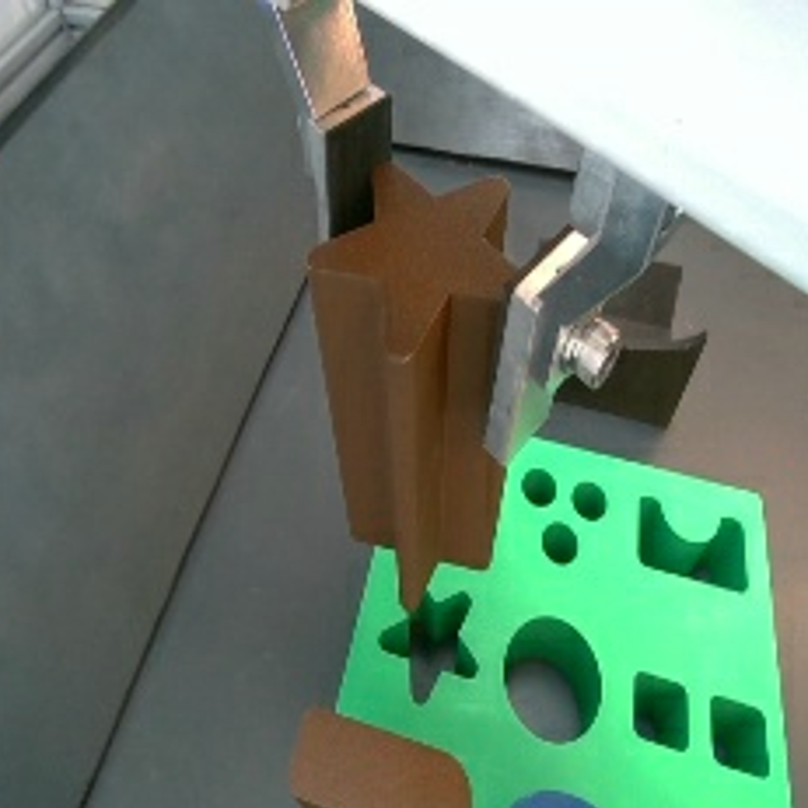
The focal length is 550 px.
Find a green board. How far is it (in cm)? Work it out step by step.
Pixel: (645, 592)
Edges: (345, 684), (773, 641)
Size in pixels = sqrt((773 - 345)**2 + (684 - 641)**2) = 430 px
True size ~ 23.8 cm
Depth = focal length * true size / size in pixels = 550 * 23.8 / 430 = 30.4 cm
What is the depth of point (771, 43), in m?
0.063
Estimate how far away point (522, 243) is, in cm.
53.0
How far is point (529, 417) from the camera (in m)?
0.127
